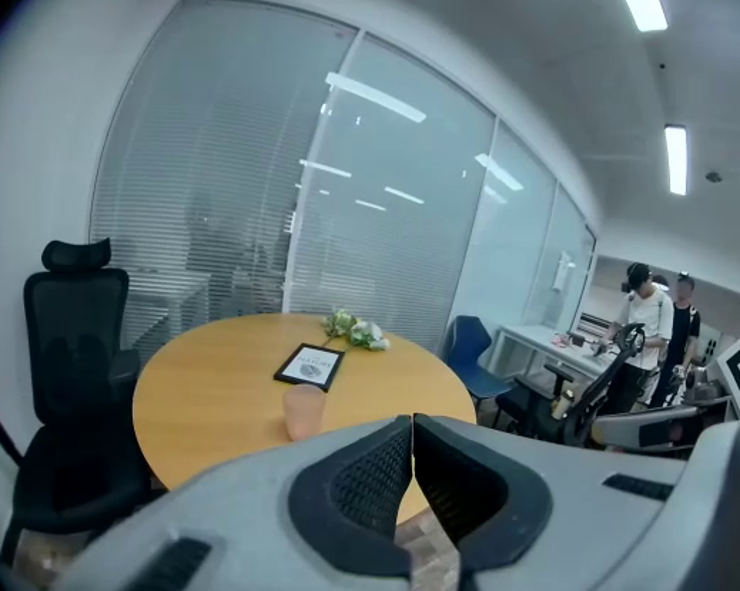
**Question:** I'd like the distance from the camera to the spot at pixel column 523, row 306. Use cm. Use a full sentence.
**Answer:** Seen from the camera, the spot at pixel column 523, row 306 lies at a depth of 183.8 cm.

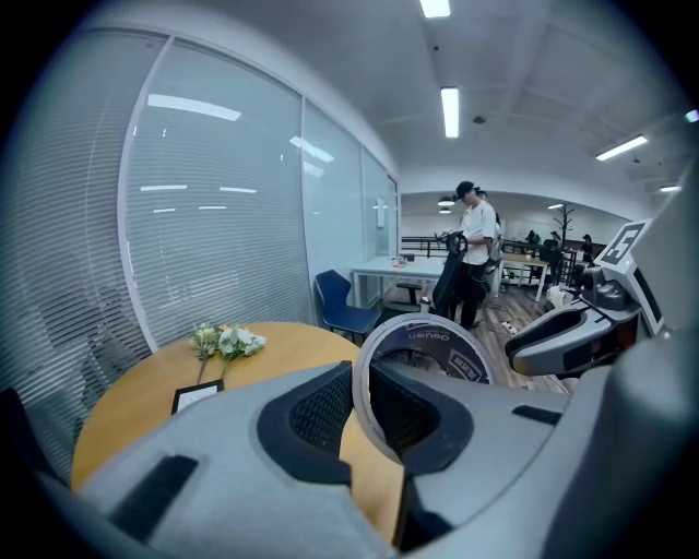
**Question:** I'd like the distance from the camera to the spot at pixel column 458, row 346. Use cm. Use a full sentence.
**Answer:** Seen from the camera, the spot at pixel column 458, row 346 lies at a depth of 10.5 cm.

